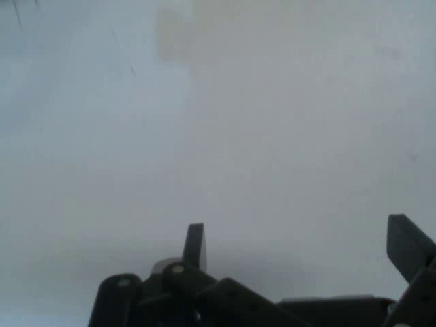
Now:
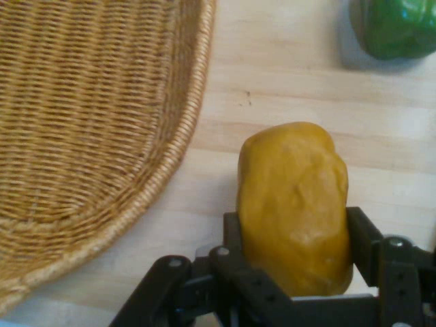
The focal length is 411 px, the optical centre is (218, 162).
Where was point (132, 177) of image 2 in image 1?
out of view
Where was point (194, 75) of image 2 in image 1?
out of view
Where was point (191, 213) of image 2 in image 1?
out of view
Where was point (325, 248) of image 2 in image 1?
out of view
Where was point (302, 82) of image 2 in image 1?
out of view
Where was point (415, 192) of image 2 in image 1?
out of view
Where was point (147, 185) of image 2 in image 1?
out of view
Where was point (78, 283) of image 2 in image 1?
out of view
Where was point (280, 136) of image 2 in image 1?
out of view
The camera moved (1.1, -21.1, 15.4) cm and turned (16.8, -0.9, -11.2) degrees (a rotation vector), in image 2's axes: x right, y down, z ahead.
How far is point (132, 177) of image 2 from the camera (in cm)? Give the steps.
Same point in image 1: out of view, so can't triangulate
Estimated depth ≈ 29.8 cm
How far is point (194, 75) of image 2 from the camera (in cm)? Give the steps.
Same point in image 1: out of view, so can't triangulate
Estimated depth ≈ 26.8 cm
